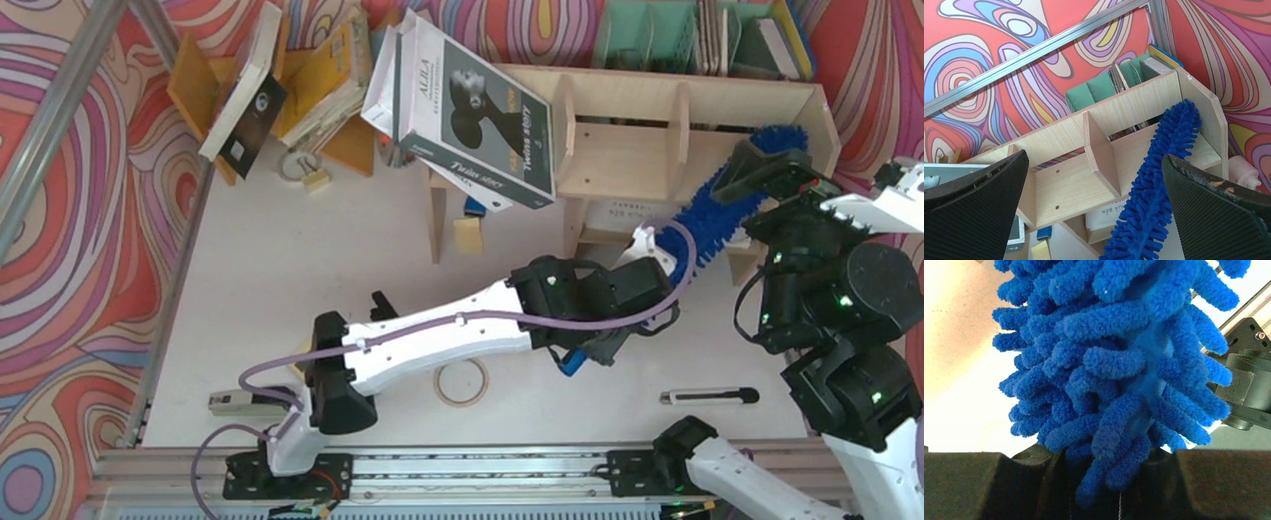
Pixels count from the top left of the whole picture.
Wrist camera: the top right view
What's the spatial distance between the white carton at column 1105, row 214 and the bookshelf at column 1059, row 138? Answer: 8.3 inches
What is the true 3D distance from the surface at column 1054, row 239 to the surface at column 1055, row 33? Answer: 24.7 inches
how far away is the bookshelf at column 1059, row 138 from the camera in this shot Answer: 18.0 inches
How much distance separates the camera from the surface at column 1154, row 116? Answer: 18.0 inches
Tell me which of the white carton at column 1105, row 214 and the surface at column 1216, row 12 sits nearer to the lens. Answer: the surface at column 1216, row 12
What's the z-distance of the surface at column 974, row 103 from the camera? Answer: 27.9 inches
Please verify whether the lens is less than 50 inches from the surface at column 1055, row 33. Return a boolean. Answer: true
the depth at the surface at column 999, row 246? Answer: 4.3 inches
